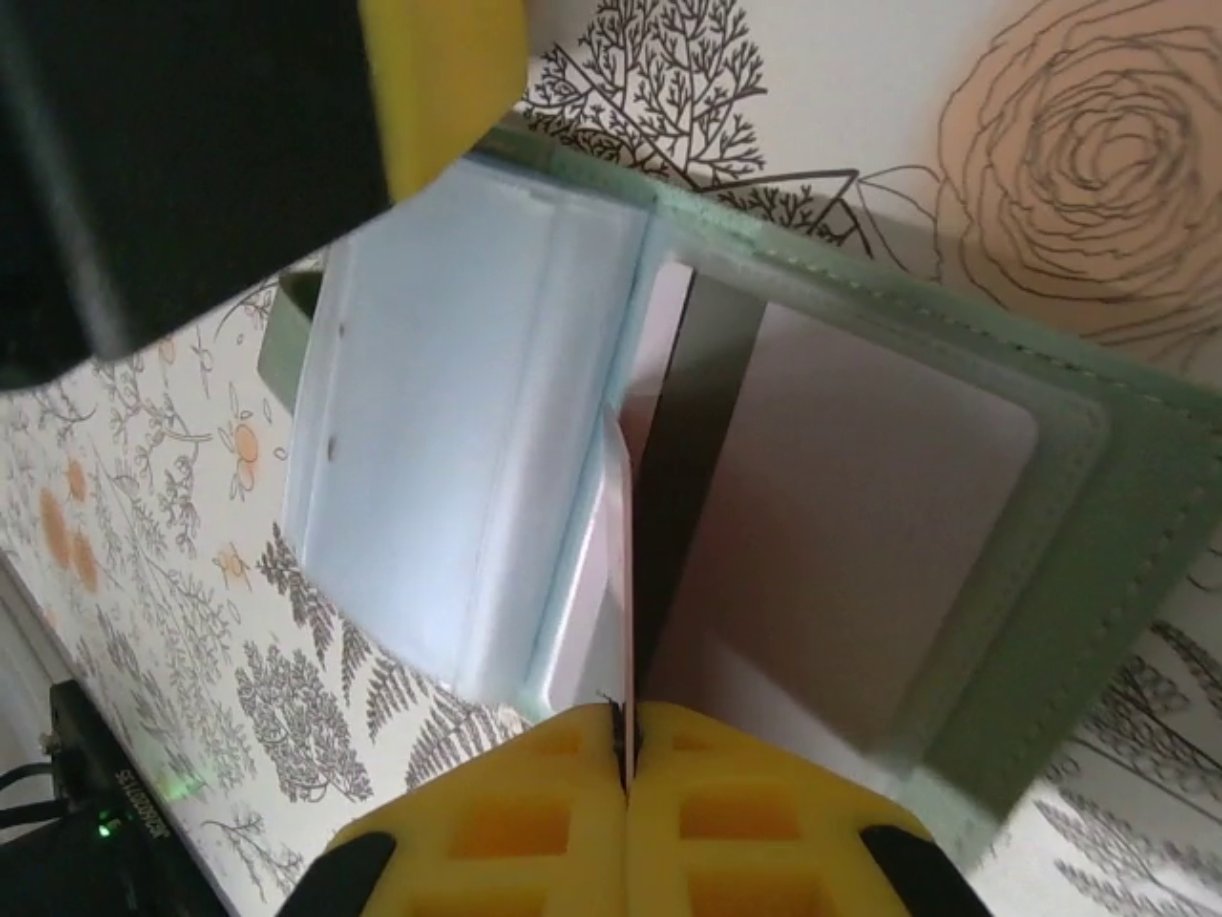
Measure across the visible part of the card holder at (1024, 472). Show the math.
True span: about 13.2 cm
Opposite edges: (311, 342), (1122, 651)
Apparent span = sqrt((1122 - 311)^2 + (651 - 342)^2) = 868 px
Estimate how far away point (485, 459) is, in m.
0.122
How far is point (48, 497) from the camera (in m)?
0.356
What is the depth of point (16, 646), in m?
0.450
